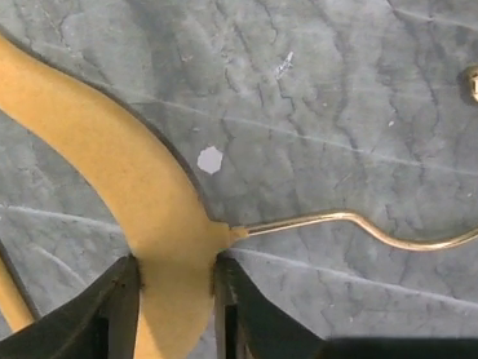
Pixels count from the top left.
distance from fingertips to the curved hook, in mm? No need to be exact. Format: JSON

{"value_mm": 89}

